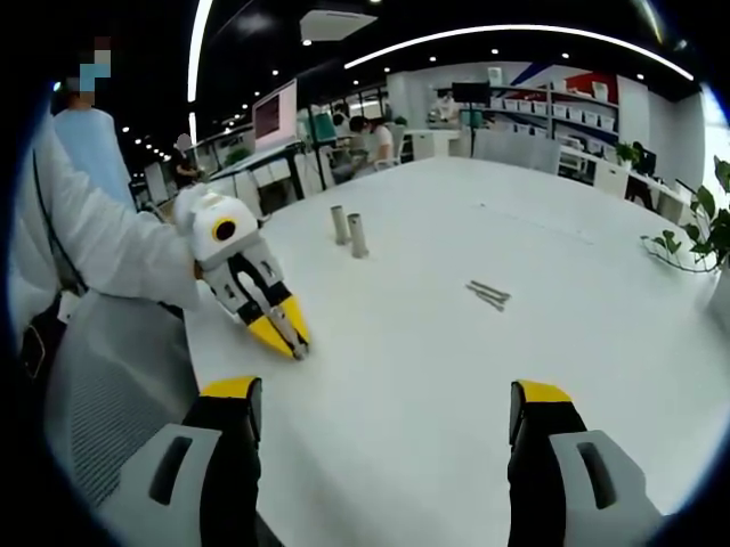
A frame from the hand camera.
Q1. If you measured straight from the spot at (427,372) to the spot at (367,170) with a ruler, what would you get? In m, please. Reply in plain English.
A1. distance from the spot at (427,372) to the spot at (367,170) is roughly 2.228 m

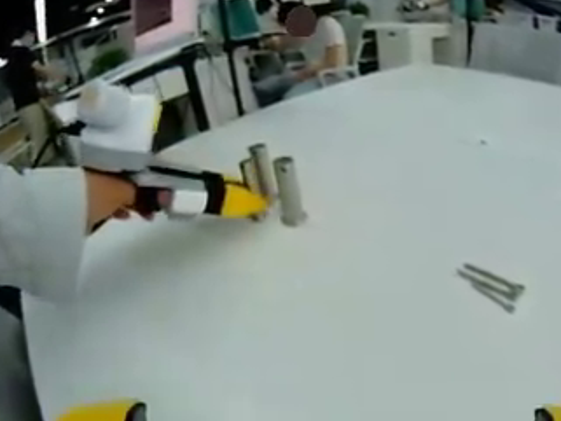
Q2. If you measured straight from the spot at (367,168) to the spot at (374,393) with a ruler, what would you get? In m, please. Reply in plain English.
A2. distance from the spot at (367,168) to the spot at (374,393) is roughly 0.303 m

